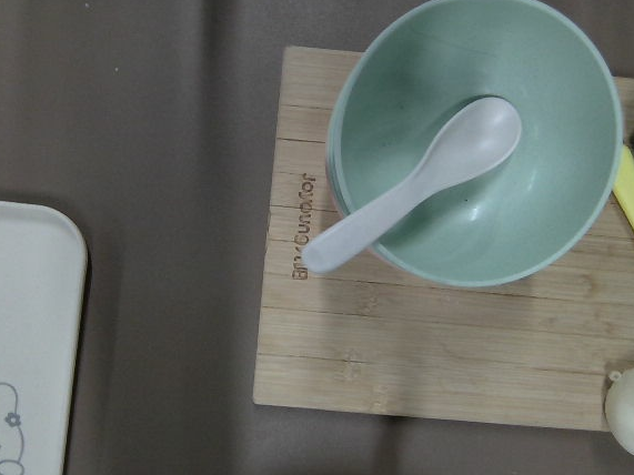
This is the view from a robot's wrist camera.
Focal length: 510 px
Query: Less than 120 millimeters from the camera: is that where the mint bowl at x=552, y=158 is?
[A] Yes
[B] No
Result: [B] No
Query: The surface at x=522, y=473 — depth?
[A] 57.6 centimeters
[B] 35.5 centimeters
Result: [B] 35.5 centimeters
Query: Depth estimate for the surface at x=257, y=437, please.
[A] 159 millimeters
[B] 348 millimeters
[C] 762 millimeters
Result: [B] 348 millimeters
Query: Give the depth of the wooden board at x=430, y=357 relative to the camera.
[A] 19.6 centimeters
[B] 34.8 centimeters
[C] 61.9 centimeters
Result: [B] 34.8 centimeters
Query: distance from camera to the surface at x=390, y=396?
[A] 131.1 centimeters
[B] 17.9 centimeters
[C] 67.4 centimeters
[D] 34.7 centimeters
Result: [D] 34.7 centimeters
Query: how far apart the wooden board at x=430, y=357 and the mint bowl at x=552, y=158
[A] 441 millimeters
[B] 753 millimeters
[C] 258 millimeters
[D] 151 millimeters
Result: [D] 151 millimeters
